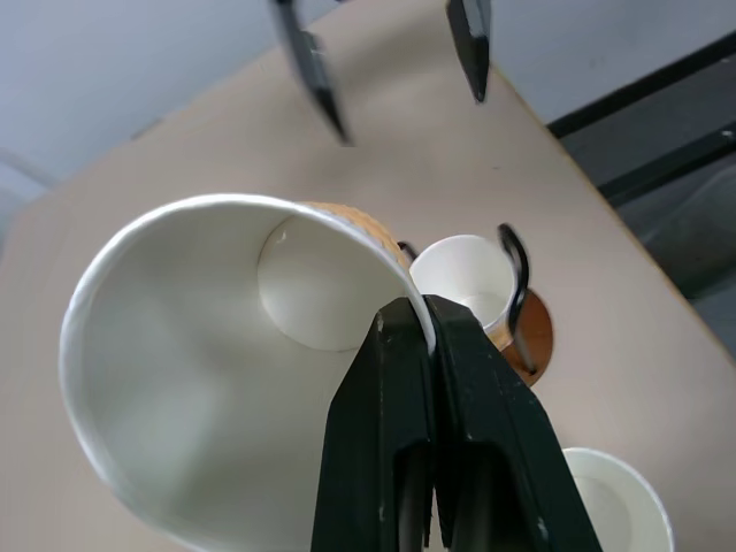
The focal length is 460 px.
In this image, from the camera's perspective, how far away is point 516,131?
43.0 centimetres

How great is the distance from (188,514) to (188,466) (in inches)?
0.41

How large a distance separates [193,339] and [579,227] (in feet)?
1.13

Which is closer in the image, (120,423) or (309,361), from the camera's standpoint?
(120,423)

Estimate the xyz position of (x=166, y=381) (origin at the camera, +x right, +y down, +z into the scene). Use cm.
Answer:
(-4.4, 2.2, 9.8)

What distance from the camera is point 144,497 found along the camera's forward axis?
0.08m

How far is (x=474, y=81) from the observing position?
0.689 feet

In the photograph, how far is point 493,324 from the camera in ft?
0.92

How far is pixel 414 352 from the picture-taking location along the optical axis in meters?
0.07

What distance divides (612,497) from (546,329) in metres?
0.12

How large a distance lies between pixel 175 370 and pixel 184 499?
0.03 m

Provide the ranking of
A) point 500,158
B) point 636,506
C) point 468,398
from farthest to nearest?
point 500,158
point 636,506
point 468,398

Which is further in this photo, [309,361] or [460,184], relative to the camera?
[460,184]

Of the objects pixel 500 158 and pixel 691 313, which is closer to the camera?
pixel 691 313

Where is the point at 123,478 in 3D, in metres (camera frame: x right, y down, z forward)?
(-0.043, 0.035, 0.078)

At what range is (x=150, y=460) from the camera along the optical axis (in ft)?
0.28

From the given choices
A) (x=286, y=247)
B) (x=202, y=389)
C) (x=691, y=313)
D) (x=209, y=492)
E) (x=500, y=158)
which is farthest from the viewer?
(x=500, y=158)

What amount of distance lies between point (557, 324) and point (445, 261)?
0.11 meters

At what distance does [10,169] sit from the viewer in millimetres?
831

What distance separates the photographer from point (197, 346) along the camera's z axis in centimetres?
11.5

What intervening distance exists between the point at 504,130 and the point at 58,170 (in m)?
0.84

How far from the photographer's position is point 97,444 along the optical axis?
76mm

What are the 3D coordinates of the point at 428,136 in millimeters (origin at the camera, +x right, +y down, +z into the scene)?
(62, -146, 466)
